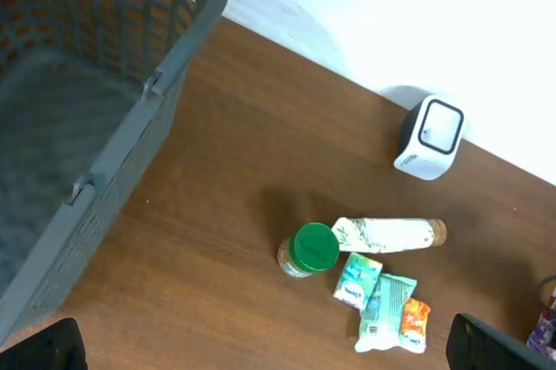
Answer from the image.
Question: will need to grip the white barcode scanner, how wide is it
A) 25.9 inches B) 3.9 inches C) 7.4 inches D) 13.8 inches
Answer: B) 3.9 inches

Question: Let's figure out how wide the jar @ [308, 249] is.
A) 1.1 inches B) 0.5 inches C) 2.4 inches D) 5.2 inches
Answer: C) 2.4 inches

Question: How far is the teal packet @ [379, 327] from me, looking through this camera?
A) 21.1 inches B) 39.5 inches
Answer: A) 21.1 inches

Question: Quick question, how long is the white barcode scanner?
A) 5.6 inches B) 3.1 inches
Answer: A) 5.6 inches

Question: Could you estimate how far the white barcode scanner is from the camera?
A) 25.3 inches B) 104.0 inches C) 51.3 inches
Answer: A) 25.3 inches

